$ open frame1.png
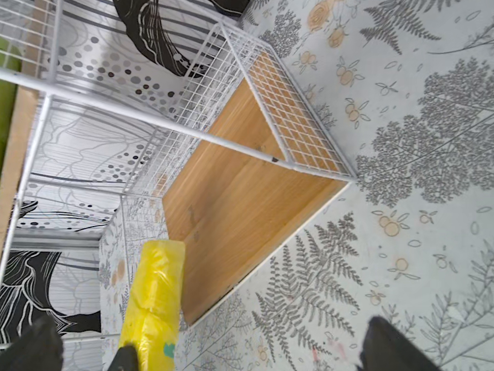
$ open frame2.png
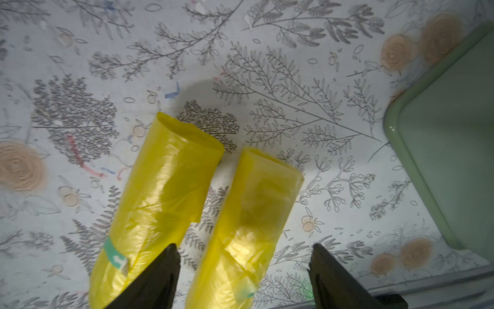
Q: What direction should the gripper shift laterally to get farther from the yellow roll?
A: right
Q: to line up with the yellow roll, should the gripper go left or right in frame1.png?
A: left
